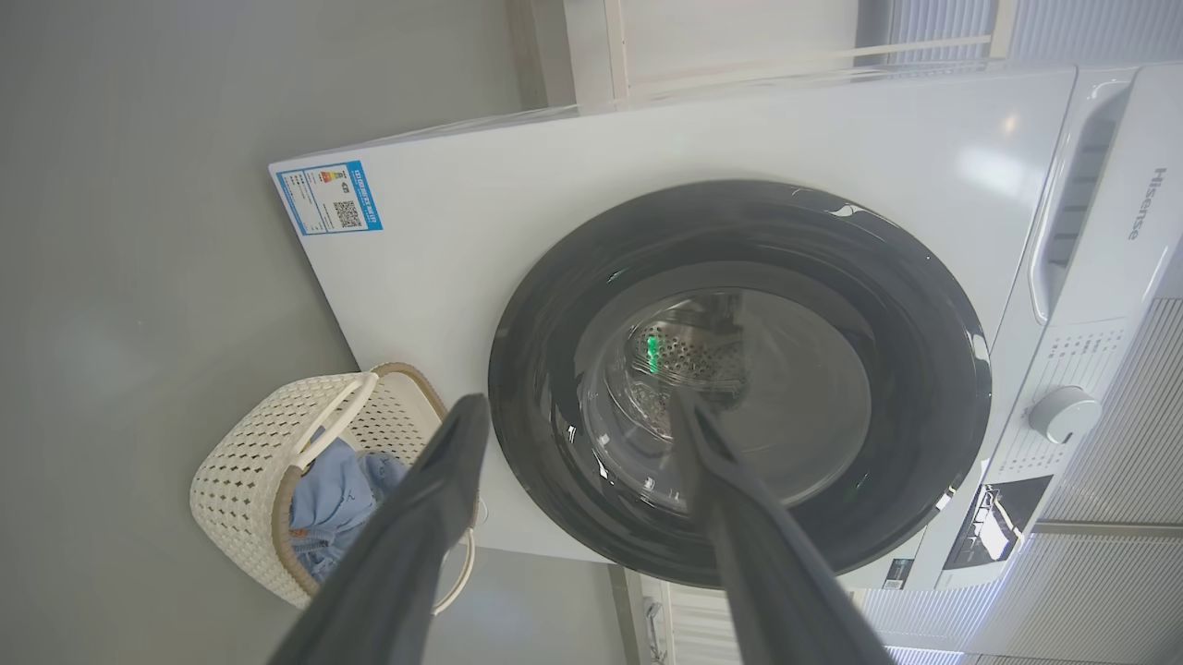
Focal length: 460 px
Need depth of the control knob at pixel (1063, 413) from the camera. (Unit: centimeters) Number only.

38

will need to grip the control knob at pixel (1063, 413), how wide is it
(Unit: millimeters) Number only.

52

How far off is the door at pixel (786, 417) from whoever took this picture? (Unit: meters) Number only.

0.48

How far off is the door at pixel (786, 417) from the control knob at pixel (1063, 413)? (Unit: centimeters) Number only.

23

